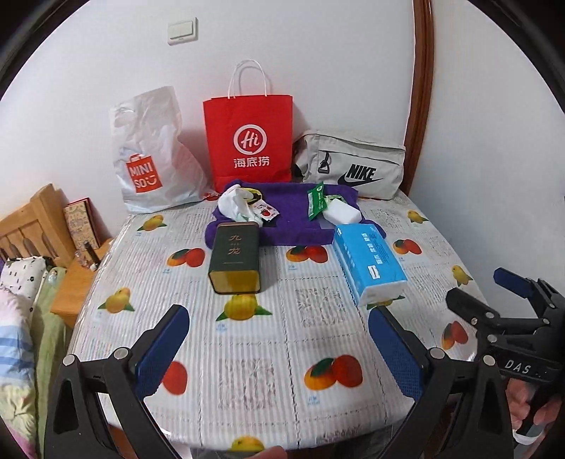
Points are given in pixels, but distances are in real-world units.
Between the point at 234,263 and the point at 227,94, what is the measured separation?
1.693 ft

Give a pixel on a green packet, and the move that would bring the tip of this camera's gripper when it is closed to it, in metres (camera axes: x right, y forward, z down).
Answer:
(315, 203), offset (0.091, 0.399, -0.139)

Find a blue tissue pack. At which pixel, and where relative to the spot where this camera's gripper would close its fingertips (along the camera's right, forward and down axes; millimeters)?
(367,261), offset (148, 210, -7)

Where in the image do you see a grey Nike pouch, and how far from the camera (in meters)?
(353,166), 0.559 meters

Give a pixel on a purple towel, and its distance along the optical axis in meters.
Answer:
(293, 219), 0.514 meters

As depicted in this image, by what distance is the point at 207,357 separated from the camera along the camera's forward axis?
0.270 m

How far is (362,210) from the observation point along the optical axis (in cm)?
55.4

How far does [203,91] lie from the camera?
1.611 feet

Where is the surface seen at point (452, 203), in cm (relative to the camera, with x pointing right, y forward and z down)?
(59.5, 56.0, -14.5)

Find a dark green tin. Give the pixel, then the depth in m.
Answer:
(235,260), 0.331 m

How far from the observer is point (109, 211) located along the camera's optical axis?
0.661 meters

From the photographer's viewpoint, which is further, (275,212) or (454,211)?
(454,211)

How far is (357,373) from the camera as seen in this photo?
255 millimetres

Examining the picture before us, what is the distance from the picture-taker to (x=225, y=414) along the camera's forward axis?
210 millimetres

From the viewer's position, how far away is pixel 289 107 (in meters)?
0.475

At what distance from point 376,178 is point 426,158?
1.029 feet

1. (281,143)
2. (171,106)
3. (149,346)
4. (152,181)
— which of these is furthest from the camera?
(281,143)

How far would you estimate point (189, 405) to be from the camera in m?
0.212

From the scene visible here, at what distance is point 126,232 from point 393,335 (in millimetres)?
600

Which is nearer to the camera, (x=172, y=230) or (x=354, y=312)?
(x=354, y=312)

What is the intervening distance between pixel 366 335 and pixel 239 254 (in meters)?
0.240

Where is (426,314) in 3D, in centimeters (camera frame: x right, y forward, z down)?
(27.3, 31.8, 12.7)

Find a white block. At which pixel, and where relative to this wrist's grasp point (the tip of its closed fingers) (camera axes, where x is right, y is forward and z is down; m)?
[341, 214], offset (0.138, 0.332, -0.104)
